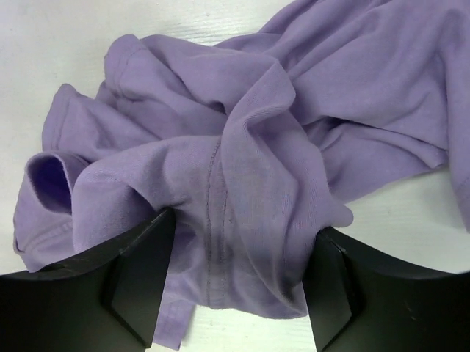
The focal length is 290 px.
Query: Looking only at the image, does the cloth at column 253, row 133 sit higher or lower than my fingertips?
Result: Higher
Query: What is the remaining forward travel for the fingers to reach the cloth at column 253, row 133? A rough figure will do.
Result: 13 mm
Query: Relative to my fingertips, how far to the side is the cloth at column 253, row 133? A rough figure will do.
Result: Right: 9 mm
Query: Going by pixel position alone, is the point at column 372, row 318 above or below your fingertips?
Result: Below
